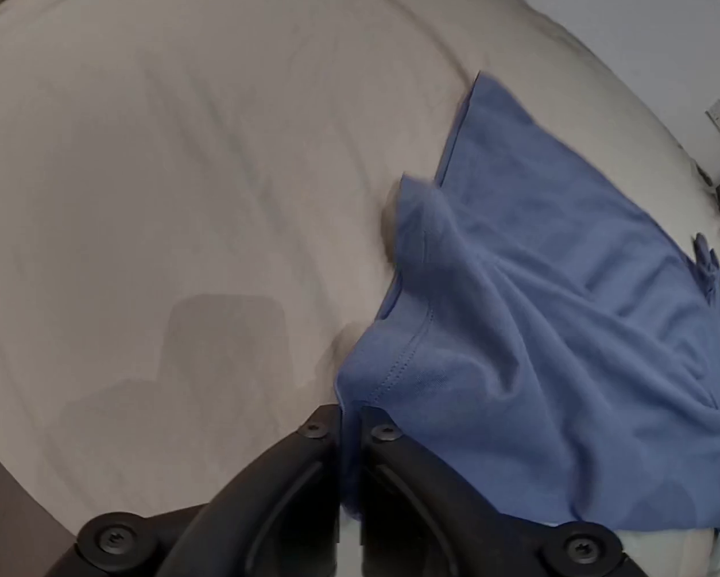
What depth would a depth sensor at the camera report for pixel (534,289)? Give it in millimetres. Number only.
180
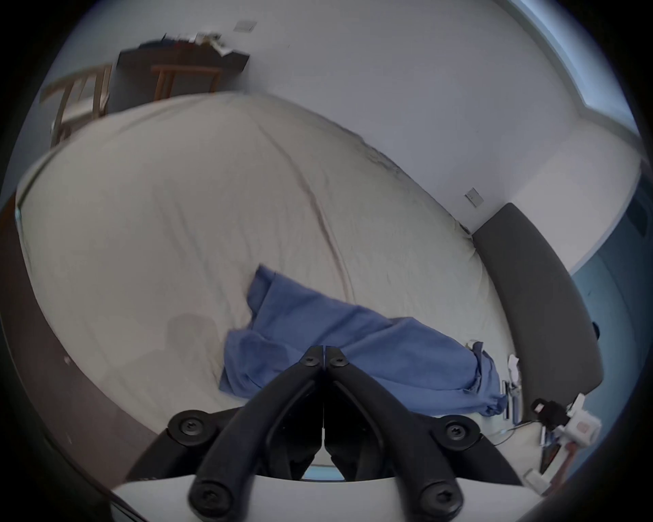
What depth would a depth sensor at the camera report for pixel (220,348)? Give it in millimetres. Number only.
159
